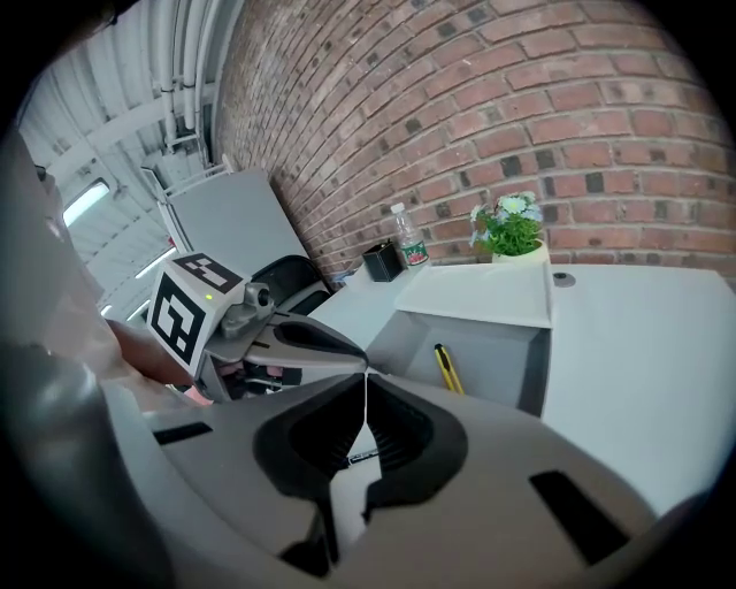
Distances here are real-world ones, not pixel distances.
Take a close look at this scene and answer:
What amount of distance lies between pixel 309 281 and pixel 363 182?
56.7cm

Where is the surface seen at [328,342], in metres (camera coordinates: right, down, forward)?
(-0.041, 0.053, 0.170)

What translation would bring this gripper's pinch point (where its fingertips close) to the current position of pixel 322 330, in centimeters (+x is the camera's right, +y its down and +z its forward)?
(-4.1, -1.0, 6.9)

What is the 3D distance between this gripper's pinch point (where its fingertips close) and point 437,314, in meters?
0.184

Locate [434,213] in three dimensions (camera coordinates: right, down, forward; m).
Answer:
(0.185, -0.216, 0.451)

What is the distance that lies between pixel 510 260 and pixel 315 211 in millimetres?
814

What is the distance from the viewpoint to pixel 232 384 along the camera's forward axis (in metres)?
0.110

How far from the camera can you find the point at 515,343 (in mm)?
199

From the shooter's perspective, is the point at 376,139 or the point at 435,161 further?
the point at 376,139

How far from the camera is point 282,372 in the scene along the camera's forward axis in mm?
120

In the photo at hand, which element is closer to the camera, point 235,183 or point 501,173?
point 501,173

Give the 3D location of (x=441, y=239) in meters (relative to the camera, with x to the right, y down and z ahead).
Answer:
(0.215, -0.149, 0.484)

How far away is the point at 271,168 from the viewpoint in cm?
80.7

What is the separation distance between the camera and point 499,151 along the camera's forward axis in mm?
257

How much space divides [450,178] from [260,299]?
1.545ft

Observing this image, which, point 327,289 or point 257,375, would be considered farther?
point 327,289

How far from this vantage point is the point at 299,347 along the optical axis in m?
0.138

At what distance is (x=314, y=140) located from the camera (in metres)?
0.534

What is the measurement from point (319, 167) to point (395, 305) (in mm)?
651

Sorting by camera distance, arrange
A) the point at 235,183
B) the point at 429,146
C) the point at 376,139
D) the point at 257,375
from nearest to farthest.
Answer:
the point at 257,375 < the point at 429,146 < the point at 376,139 < the point at 235,183

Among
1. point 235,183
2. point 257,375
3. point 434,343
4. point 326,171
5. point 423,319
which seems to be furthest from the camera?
point 235,183

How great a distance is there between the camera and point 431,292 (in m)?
0.298

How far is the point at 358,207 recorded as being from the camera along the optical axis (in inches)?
24.22

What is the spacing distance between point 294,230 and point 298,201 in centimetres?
24.9

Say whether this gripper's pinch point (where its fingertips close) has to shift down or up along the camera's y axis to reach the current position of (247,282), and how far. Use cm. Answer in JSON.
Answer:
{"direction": "up", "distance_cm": 6.0}

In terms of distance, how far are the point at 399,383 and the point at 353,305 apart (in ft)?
1.575

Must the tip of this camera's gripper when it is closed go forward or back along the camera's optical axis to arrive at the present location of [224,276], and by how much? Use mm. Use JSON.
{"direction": "forward", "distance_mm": 21}
